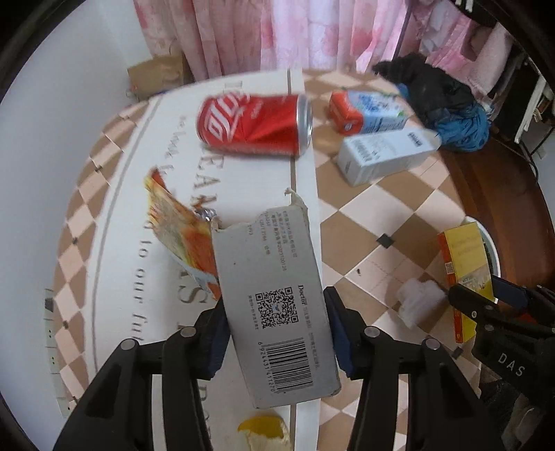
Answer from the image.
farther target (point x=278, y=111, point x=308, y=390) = point x=278, y=111
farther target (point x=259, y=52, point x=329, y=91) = point x=259, y=52
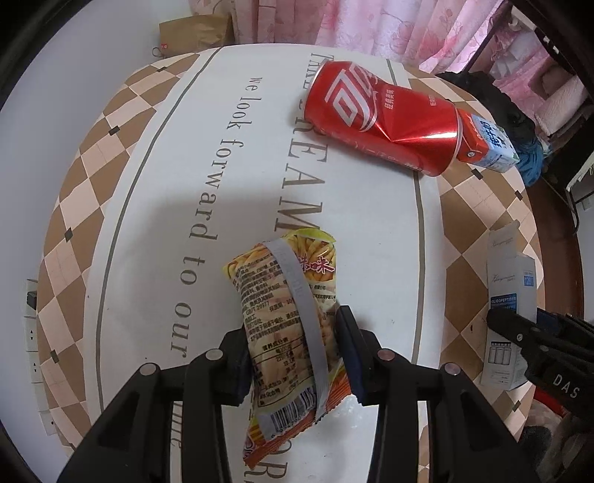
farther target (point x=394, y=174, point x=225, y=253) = point x=394, y=174
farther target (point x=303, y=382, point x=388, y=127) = point x=388, y=127
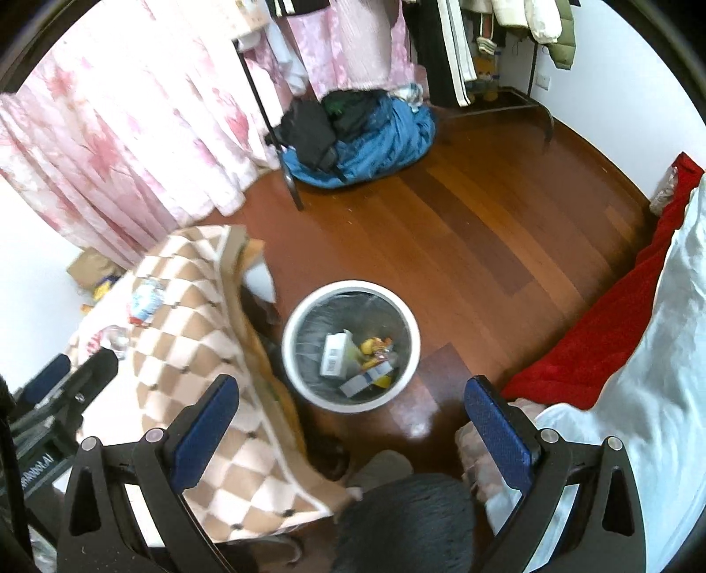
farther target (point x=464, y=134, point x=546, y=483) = point x=464, y=134
